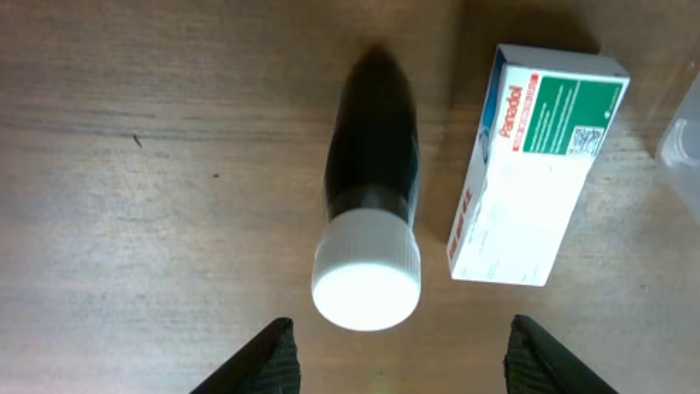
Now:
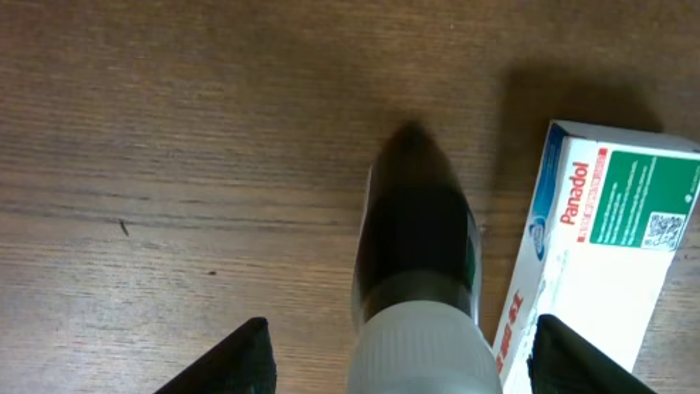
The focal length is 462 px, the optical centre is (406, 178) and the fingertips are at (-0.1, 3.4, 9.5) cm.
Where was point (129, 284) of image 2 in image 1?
[148, 186]
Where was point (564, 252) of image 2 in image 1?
[502, 160]
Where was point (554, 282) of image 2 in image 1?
[494, 183]
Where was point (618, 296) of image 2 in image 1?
[546, 193]
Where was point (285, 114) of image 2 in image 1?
[264, 42]
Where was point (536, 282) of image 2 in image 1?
[481, 182]
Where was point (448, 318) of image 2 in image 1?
[388, 222]
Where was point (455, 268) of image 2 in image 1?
[397, 183]
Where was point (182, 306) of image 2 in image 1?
[194, 203]
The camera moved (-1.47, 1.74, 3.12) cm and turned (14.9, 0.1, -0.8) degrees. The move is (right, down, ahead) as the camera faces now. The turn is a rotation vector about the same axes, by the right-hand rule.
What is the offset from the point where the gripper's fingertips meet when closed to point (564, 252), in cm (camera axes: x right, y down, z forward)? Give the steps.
Match in image 1: (502, 160)
Lens distortion: small
Without the rotation = (502, 160) rotated by (-14.9, -0.1, 0.8) degrees = (503, 283)
Shift in x = 503 - 564 = -61 px
Pixels from centre = 503 - 406 = 97 px
Depth = (focal length · move right - pixels from centre · move ahead) / shift = (462 · (-1.47) - 97 · 3.12) / (-61) = (-679.14 - 302.64) / (-61) = -981.78 / (-61) = 16.1 cm
Right of the camera = (x - centre x) · depth / focal length = (564 - 406) · 16.1 / 462 = 5.5 cm
Down from the camera = (y - centre y) · depth / focal length = (252 - 178) · 16.1 / 462 = 2.6 cm
From the fingertips = (right, down, depth) - fingertips = (5.5, 2.6, 16.1) - (-0.1, 3.4, 9.5) = (5.6, -0.8, 6.6) cm
Between the fingers? no
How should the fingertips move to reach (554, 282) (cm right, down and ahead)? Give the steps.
Match in image 1: (494, 183)
Lens distortion: small
Without the rotation = (494, 183) rotated by (-14.9, -0.1, 0.8) degrees = (496, 308)
Shift in x = 496 - 554 = -58 px
Pixels from centre = 496 - 406 = 90 px
Depth = (focal length · move right - pixels from centre · move ahead) / shift = (462 · (-1.47) - 90 · 3.12) / (-58) = (-679.14 - 280.8) / (-58) = -959.94 / (-58) = 16.6 cm
Right of the camera = (x - centre x) · depth / focal length = (554 - 406) · 16.6 / 462 = 5.3 cm
Down from the camera = (y - centre y) · depth / focal length = (282 - 178) · 16.6 / 462 = 3.7 cm
From the fingertips = (right, down, depth) - fingertips = (5.3, 3.7, 16.6) - (-0.1, 3.4, 9.5) = (5.4, 0.3, 7.1) cm
Between the fingers? no
